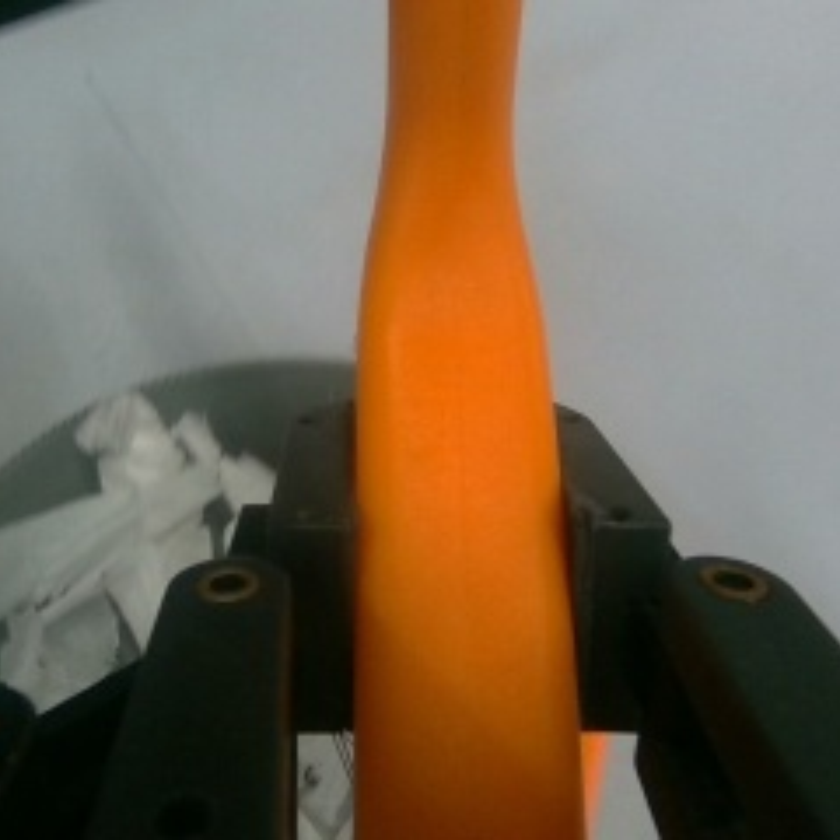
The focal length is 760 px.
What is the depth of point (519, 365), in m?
0.091
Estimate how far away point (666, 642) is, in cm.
7.2
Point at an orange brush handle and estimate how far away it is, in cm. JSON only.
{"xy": [467, 701], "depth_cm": 7.4}
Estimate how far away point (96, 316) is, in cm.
23.8
